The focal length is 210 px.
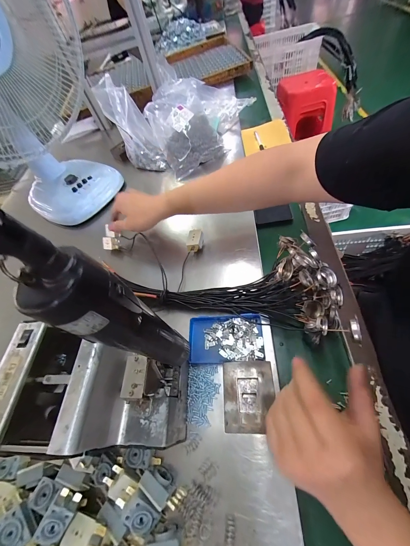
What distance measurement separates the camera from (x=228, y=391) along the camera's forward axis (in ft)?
0.909

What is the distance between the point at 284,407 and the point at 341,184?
0.892 feet

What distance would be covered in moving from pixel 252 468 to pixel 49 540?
225mm

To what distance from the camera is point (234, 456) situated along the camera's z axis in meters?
0.262

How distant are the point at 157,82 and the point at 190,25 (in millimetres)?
963

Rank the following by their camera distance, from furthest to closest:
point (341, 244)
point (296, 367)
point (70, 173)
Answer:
point (341, 244), point (70, 173), point (296, 367)

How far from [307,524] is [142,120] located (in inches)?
35.87

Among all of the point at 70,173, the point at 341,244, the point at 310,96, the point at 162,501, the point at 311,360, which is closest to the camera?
the point at 162,501

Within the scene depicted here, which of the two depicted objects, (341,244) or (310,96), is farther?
(310,96)

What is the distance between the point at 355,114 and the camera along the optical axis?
1.913m

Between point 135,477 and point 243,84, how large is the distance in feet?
4.078

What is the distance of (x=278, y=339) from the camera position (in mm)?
342

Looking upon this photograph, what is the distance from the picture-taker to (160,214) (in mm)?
387

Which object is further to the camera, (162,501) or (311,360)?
(311,360)

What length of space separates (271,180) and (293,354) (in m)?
0.270

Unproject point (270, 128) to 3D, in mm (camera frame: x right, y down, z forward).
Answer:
(208, -455, 675)

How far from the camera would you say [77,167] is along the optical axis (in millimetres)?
639

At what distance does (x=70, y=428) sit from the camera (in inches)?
7.29

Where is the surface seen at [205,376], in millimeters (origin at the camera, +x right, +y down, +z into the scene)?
(1, 152, 313)

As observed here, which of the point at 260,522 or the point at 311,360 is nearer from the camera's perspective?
the point at 260,522

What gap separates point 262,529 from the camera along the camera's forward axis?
227mm

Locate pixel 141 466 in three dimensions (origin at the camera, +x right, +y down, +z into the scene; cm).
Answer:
(-7.8, 24.1, 26.6)

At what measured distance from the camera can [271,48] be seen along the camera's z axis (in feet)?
6.097
